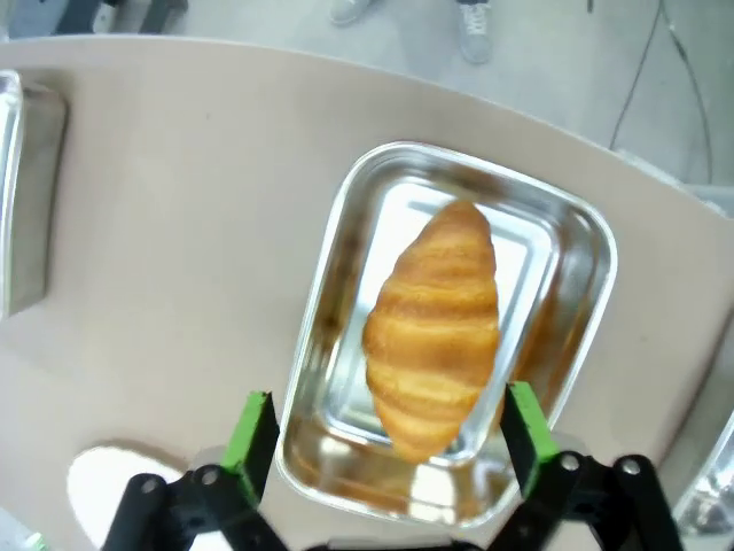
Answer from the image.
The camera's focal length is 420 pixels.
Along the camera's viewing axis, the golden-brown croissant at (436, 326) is 0.19 meters out.
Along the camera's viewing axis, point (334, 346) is 0.24 meters out.
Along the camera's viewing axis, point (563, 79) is 0.97 meters out.
